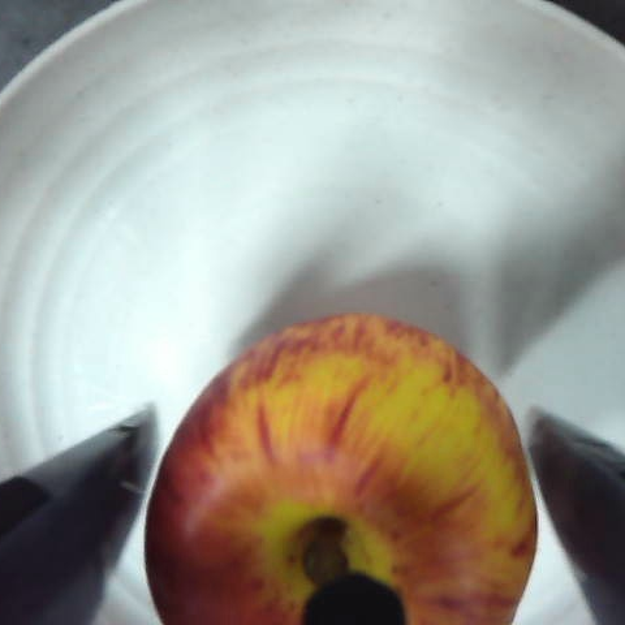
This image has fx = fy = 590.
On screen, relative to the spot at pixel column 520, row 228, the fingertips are lower.
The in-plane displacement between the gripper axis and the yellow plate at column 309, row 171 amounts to 8 mm to the left and 54 mm up.
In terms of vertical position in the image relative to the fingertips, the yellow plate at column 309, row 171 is further up.
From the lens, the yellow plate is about 136 mm away.
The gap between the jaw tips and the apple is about 50 mm.
